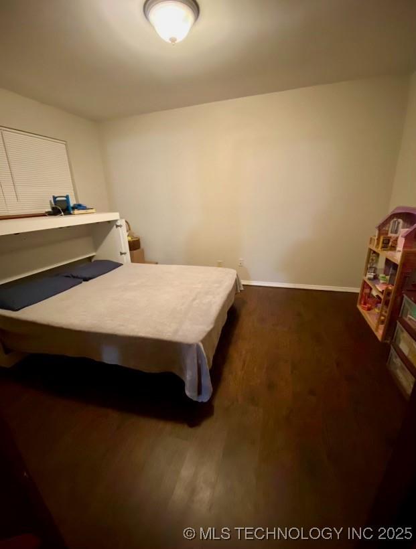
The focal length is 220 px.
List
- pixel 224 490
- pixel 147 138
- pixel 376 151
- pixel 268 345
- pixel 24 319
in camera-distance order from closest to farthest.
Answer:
pixel 224 490
pixel 24 319
pixel 268 345
pixel 376 151
pixel 147 138

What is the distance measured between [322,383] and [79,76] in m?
3.54

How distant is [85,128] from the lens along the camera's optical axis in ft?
10.8

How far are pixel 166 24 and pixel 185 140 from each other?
5.83 feet

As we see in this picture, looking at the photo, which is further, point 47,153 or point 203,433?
point 47,153

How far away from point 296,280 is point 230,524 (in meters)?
2.84

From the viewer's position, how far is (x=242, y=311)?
270 centimetres

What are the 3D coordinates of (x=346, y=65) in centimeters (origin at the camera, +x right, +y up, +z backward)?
(136, 205, -216)

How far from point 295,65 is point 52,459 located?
361 cm

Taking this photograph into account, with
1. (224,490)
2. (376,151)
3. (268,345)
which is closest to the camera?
(224,490)

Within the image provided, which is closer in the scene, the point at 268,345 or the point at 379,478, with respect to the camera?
the point at 379,478

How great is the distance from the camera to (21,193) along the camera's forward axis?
2521 millimetres

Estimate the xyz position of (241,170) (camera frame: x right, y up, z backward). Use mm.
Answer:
(473, 1472, -3117)

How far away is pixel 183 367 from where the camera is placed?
4.53ft

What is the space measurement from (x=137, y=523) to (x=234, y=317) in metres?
1.83

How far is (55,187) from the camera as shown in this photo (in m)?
2.90

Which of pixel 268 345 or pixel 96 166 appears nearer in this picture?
pixel 268 345

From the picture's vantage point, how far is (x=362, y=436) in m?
1.29

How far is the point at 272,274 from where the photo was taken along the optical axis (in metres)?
3.40

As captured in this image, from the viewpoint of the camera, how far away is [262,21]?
1567 millimetres

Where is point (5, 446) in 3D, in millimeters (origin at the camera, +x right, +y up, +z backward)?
(-449, -381, -488)

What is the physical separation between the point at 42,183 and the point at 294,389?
351cm

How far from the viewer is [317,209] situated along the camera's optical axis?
2.98 meters
